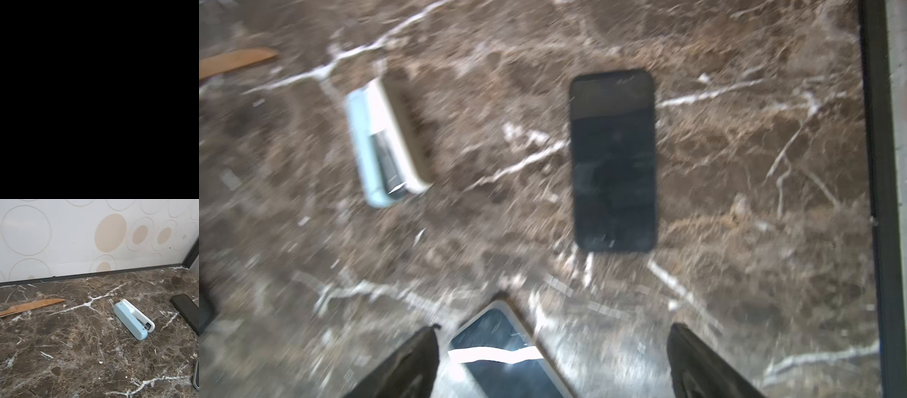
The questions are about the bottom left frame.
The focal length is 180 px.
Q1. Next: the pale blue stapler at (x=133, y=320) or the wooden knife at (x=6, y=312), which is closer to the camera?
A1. wooden knife

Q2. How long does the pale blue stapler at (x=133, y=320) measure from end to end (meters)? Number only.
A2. 0.102

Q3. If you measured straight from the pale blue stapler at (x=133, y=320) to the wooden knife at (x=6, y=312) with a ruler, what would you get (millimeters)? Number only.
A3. 268

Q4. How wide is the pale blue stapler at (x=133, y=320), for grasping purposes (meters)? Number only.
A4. 0.052

